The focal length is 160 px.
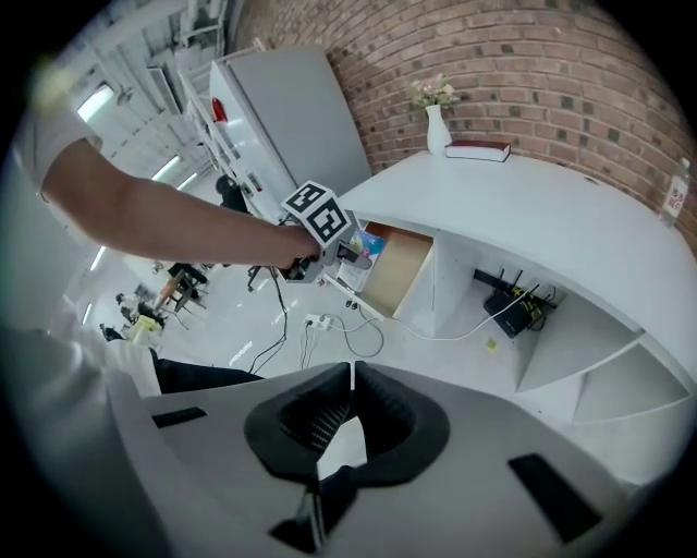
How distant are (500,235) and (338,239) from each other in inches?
11.68

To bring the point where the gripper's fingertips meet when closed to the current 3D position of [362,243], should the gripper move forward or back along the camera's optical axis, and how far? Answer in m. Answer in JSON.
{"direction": "forward", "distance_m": 0.274}

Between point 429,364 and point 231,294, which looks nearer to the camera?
point 429,364

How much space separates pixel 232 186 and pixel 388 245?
1.700 metres

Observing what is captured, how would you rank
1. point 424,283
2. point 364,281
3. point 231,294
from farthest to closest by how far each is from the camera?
point 231,294 > point 424,283 > point 364,281

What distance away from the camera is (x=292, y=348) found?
3.941 ft

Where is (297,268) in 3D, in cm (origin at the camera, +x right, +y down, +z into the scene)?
(-9.4, -1.9, 28.8)

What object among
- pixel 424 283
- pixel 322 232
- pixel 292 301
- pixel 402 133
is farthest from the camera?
pixel 292 301

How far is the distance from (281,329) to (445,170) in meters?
1.533

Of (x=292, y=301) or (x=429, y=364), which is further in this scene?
(x=292, y=301)

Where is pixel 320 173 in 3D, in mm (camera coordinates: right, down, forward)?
(-162, -585, 815)

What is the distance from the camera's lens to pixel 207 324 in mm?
1899

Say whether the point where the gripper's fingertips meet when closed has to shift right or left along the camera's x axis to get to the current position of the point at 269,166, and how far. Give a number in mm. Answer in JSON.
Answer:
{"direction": "left", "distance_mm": 402}

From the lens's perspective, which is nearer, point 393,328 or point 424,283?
point 424,283

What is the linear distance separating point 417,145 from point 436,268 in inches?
29.32

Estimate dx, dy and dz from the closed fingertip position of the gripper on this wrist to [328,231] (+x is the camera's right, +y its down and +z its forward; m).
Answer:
(-0.027, -0.127, 0.142)

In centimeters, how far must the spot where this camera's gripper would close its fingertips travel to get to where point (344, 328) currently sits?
107.8

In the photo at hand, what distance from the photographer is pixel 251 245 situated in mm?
206

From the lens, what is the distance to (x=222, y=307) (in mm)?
1970

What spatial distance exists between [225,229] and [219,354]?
2.025 meters

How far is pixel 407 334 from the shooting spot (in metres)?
0.956

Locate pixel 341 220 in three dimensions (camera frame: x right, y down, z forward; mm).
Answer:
(-14, -93, 253)

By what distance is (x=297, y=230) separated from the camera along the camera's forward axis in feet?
0.802

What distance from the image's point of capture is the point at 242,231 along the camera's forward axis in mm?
192

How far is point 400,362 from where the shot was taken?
2.872 feet

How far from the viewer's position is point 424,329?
2.935 feet

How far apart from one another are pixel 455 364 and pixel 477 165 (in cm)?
93.0
